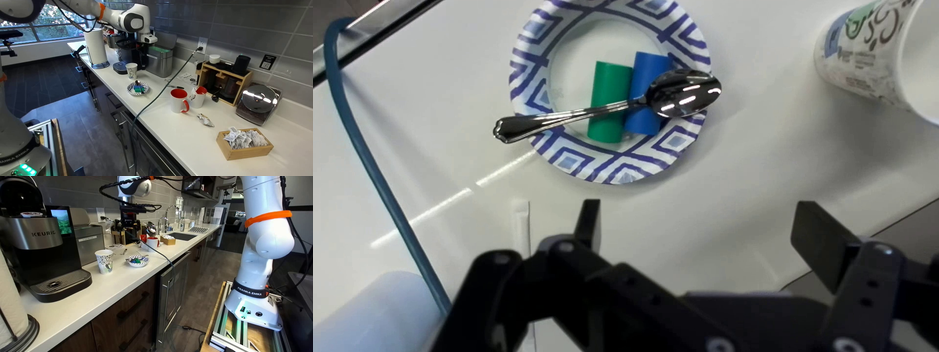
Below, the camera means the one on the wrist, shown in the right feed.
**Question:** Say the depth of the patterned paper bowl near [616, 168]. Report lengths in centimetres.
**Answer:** 29.1

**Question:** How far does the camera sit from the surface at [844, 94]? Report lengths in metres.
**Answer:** 0.304

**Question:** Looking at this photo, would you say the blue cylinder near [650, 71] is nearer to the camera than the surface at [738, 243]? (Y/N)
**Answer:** Y

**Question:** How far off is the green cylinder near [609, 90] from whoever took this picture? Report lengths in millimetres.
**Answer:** 275

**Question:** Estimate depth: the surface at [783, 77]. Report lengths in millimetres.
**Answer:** 299

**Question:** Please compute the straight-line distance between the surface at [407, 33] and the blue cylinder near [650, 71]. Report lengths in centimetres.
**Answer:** 19.4

